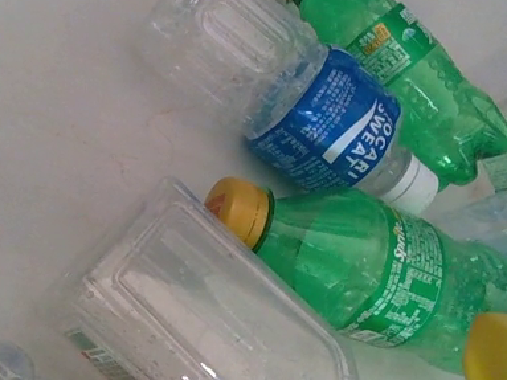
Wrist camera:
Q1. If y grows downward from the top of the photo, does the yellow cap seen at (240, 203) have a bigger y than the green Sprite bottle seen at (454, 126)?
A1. yes

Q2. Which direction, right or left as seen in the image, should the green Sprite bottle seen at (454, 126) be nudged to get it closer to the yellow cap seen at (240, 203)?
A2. left

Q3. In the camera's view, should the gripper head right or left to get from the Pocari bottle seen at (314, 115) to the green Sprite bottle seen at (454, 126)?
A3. right

